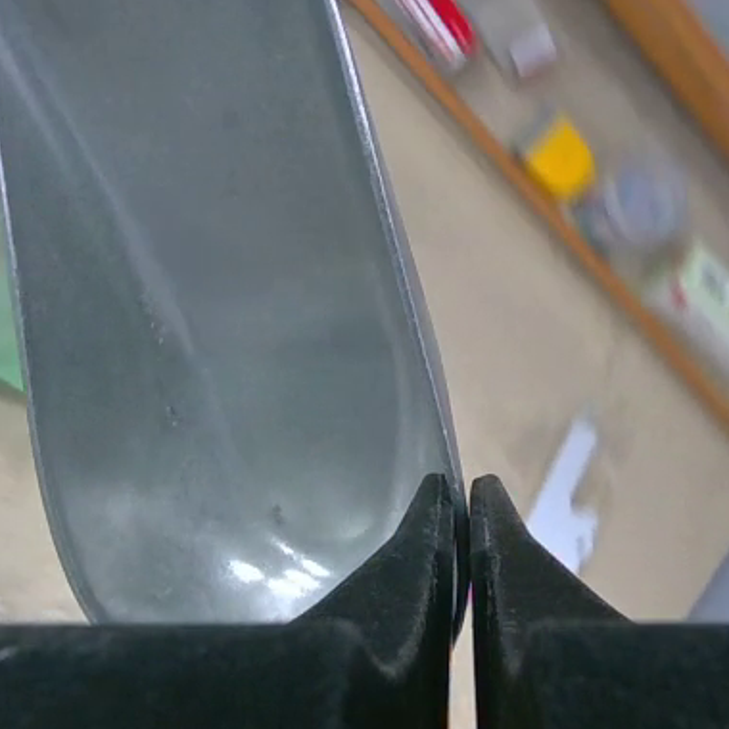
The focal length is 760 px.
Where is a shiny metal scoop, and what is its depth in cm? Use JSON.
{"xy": [240, 426], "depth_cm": 15.7}
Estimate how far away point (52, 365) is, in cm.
13.5
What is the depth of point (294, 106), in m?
0.118
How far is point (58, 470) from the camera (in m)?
0.140
